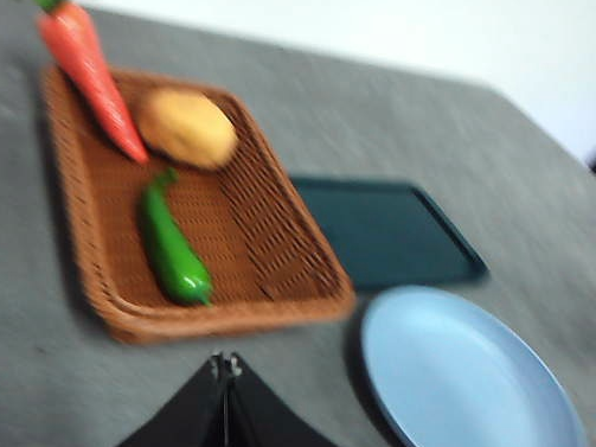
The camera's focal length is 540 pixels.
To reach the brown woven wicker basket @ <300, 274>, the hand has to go right.
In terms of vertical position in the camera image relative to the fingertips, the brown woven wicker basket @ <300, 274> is further up.
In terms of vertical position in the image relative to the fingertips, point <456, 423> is further down.
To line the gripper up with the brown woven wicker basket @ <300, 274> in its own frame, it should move 5.8 cm right and 8.4 cm down.
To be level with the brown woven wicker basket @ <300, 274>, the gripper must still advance 27.6 cm.
